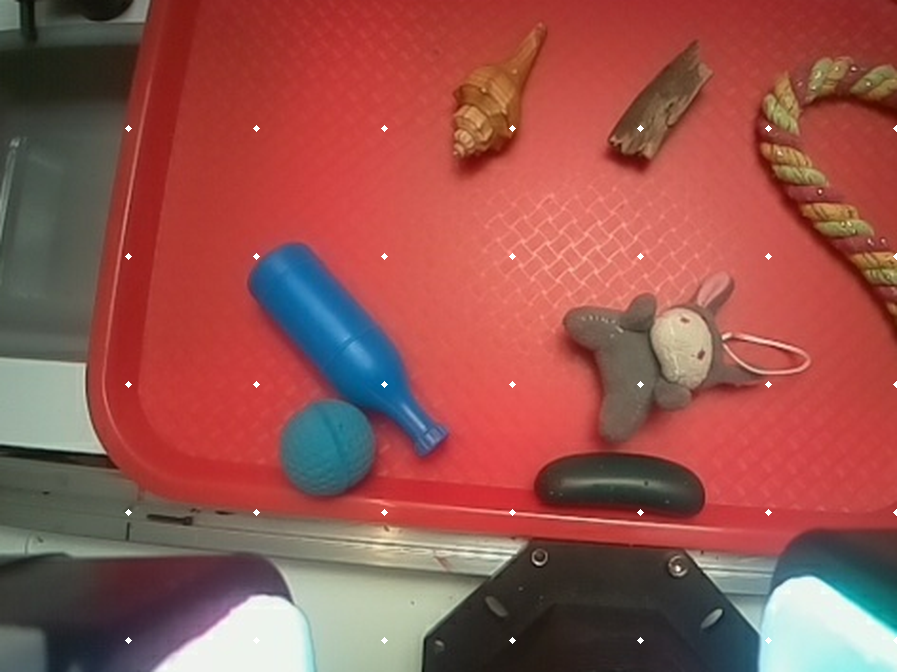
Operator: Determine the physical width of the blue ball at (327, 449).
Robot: 1.6 in
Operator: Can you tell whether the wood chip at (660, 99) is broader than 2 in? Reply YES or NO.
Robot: NO
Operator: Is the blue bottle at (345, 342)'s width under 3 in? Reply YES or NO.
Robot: YES
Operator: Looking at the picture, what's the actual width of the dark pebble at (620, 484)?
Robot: 0.9 in
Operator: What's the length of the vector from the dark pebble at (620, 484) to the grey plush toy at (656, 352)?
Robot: 2.3 in
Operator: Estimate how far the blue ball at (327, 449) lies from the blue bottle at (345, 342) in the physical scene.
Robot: 1.8 in
